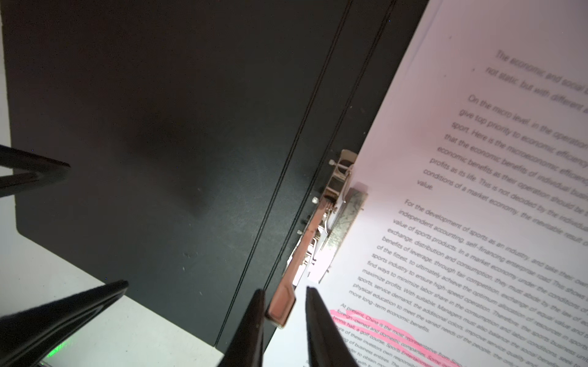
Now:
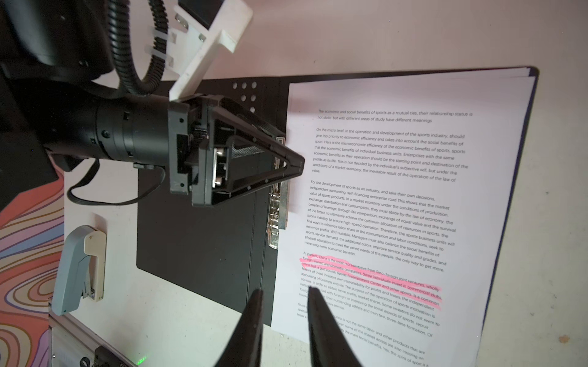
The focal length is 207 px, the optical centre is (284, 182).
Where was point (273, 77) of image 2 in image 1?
out of view
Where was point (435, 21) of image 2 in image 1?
out of view
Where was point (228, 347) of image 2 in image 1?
on the gripper
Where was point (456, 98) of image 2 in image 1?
out of view
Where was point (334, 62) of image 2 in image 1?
out of view
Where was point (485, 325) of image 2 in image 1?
out of view
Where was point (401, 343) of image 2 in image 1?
out of view
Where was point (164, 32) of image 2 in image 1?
out of view
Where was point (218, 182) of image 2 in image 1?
moved
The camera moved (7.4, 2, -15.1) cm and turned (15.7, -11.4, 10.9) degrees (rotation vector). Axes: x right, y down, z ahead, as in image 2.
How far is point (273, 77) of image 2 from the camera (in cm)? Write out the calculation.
Same point in image 1: out of view, so can't triangulate
Estimated depth ≈ 25.4 cm
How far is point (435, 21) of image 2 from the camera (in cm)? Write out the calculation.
Same point in image 1: out of view, so can't triangulate
Estimated depth ≈ 19.2 cm
